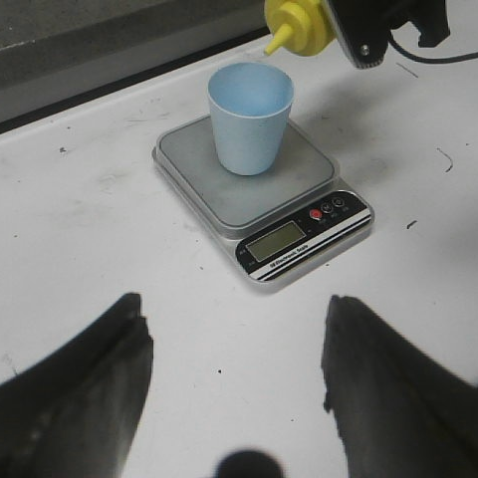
Input: how long is the thing, the cup located at (250,95)
Output: 0.100m
Input: width of the cup located at (250,95)?
Output: 0.065m
